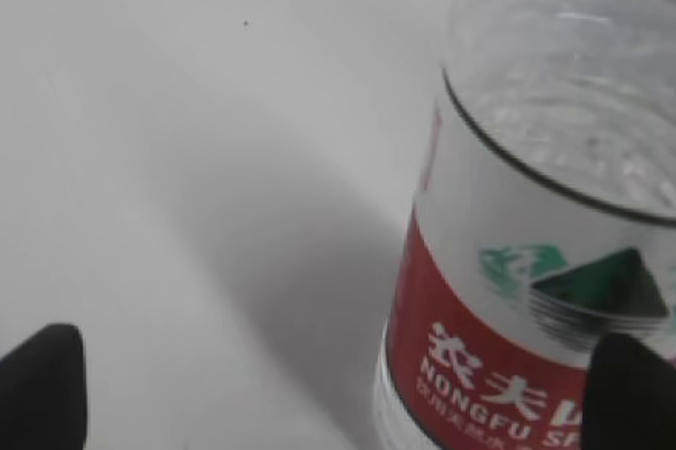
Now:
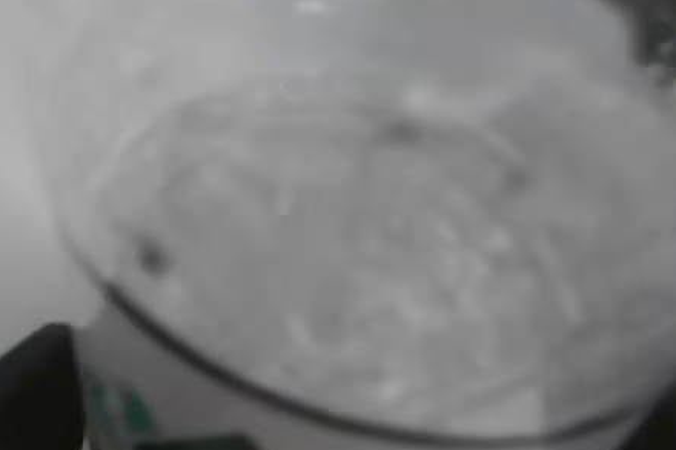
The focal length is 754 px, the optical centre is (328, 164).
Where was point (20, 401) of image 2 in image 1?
on the gripper
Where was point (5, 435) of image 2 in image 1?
on the gripper
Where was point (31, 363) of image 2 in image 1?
on the gripper
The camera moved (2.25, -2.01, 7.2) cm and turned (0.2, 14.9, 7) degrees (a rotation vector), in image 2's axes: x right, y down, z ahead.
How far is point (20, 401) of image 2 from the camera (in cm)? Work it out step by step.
In image 1: it moves with the camera, so can't triangulate
Estimated depth: about 9.6 cm
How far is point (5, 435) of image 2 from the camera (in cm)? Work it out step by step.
In image 1: it moves with the camera, so can't triangulate
Estimated depth: about 9.2 cm
